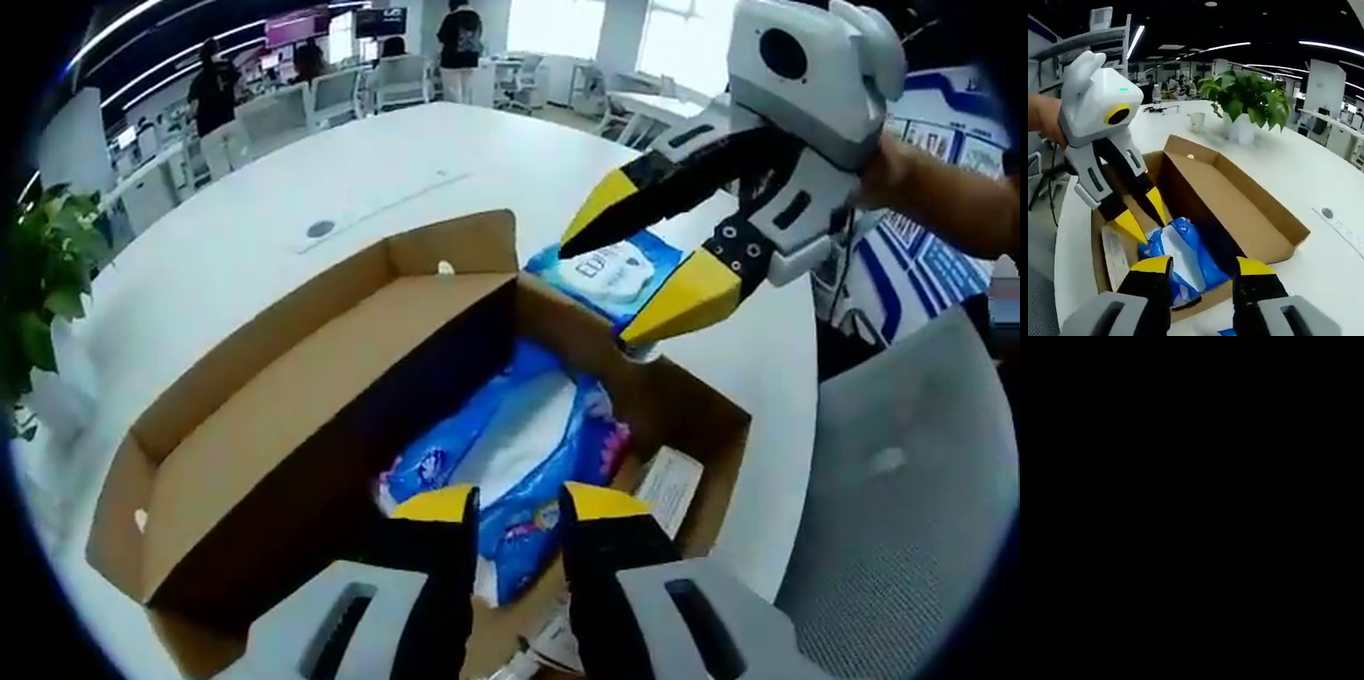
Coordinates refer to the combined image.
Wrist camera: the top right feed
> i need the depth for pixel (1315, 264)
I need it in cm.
It's about 19.9 centimetres away.
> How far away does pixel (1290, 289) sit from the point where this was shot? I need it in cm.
Estimated at 16.9 centimetres.
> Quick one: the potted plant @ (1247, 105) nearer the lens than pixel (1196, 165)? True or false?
False
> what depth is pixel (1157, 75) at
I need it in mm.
Pixel (1157, 75) sits about 5670 millimetres away.
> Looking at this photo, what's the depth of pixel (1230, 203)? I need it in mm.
It's roughly 259 millimetres from the lens.
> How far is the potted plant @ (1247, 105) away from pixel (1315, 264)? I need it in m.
About 0.511 metres, straight-line.
